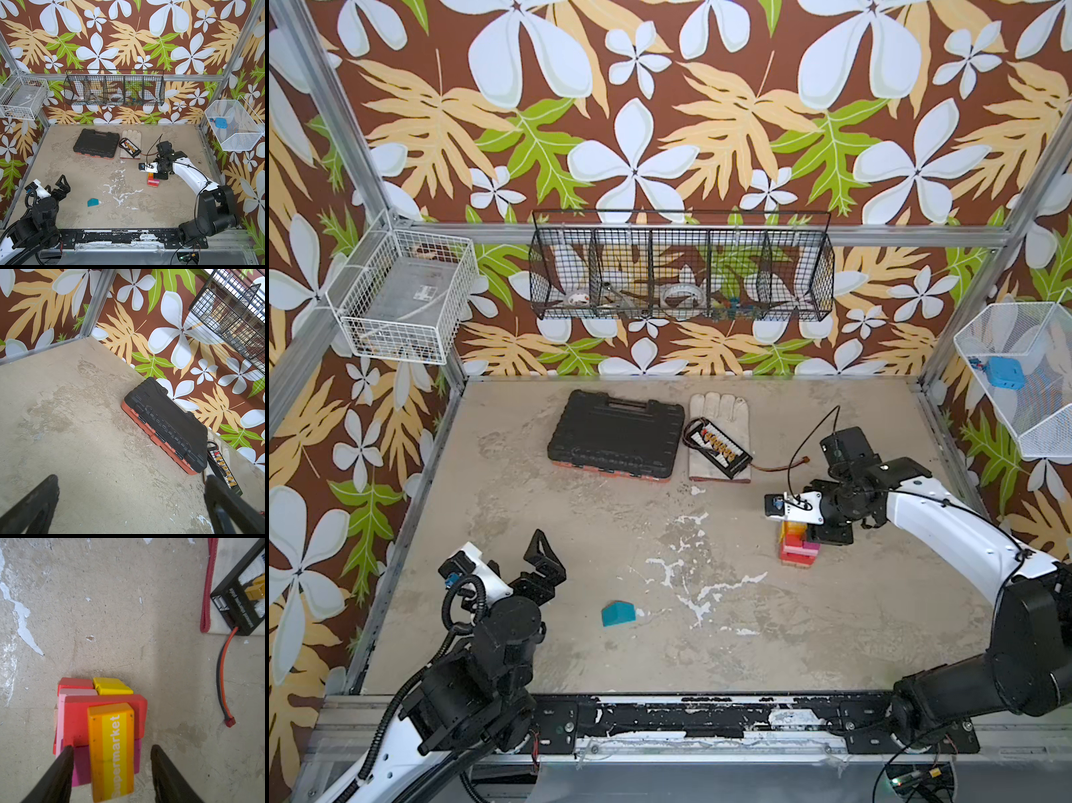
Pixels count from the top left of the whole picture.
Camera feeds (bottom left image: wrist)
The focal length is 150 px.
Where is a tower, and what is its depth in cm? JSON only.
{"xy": [99, 721], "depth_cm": 9.0}
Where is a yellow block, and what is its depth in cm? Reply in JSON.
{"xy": [112, 686], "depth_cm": 12.8}
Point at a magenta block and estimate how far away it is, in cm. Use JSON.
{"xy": [81, 764], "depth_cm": 10.5}
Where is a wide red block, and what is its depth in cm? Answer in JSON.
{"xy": [79, 719], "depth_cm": 10.1}
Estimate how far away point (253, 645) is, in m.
0.22
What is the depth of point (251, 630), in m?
0.18
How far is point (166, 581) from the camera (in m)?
0.17
